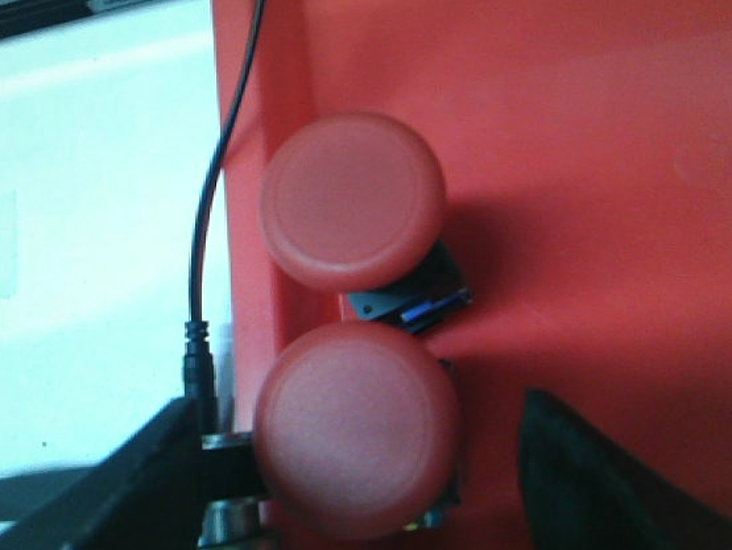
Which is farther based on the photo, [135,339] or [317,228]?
[135,339]

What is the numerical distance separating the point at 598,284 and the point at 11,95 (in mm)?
228

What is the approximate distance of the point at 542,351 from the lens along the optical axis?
0.187m

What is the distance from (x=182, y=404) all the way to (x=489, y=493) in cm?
10.2

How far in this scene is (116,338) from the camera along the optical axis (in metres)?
0.219

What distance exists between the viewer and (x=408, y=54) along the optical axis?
22.1cm

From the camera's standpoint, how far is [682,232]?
18.8cm

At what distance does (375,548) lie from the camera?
0.180 metres

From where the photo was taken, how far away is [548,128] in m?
0.204

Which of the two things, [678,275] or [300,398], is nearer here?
[300,398]

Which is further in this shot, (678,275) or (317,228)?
(678,275)

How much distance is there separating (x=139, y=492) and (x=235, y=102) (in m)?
0.128

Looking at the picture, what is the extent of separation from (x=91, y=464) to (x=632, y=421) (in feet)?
0.537

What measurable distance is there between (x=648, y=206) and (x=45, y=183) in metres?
0.208

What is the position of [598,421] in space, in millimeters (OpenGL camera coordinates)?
(63, -40, -180)

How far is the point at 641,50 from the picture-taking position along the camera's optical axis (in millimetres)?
205

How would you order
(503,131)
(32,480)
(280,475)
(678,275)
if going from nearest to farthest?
1. (280,475)
2. (32,480)
3. (678,275)
4. (503,131)

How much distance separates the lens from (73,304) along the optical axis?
0.740ft

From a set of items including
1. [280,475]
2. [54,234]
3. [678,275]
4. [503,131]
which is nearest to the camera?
[280,475]

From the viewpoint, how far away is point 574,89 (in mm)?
206

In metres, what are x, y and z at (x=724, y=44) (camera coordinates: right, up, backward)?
(0.109, 0.070, -0.200)

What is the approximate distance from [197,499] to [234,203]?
0.098 m

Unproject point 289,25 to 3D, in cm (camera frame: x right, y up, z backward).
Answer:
(-2.6, 8.4, -21.9)
